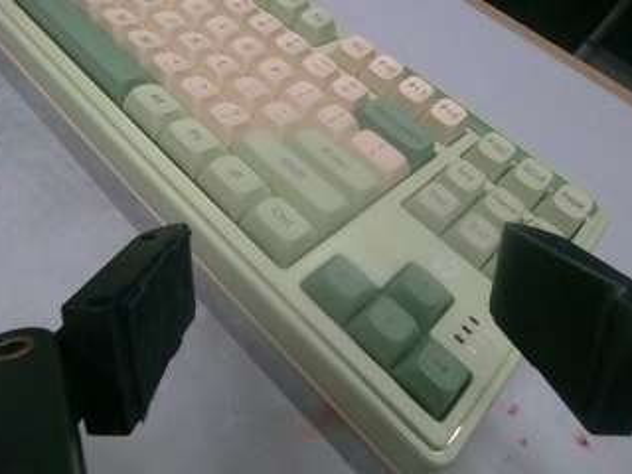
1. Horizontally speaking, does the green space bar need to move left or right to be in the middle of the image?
Right.
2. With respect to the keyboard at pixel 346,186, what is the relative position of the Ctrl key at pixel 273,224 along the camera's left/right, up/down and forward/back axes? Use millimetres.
Left by 26 millimetres / down by 14 millimetres / back by 18 millimetres.
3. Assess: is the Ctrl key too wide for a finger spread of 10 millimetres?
Yes.
